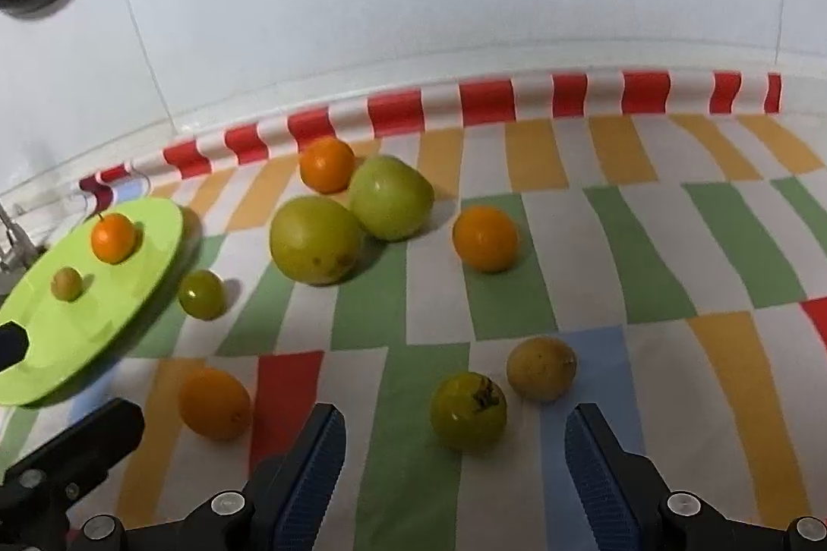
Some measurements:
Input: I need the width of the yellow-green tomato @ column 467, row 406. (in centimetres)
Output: 2.7 cm or so.
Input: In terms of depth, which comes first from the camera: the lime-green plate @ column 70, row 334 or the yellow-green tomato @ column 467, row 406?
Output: The yellow-green tomato is closer to the camera.
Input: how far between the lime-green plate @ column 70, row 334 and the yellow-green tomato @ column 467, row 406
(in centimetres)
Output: Looks like 29.4 cm.
